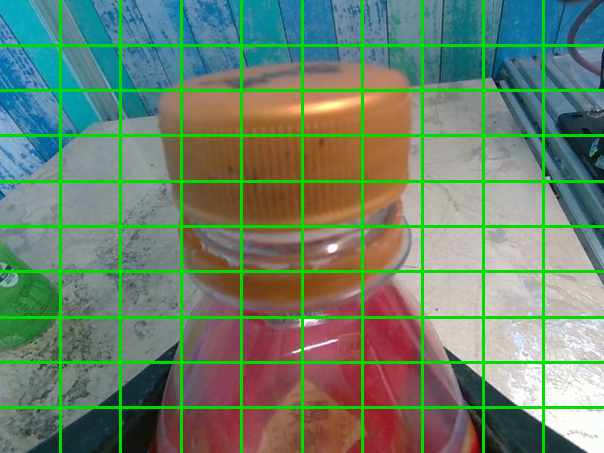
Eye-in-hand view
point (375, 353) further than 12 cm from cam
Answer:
No
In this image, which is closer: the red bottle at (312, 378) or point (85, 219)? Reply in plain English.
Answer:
The nearer one is the red bottle at (312, 378).
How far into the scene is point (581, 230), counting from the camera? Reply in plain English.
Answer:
Point (581, 230) sits about 30.6 cm away.
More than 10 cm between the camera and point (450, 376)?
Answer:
No
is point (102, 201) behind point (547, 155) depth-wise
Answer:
Yes
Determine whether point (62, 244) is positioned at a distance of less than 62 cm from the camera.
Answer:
Yes
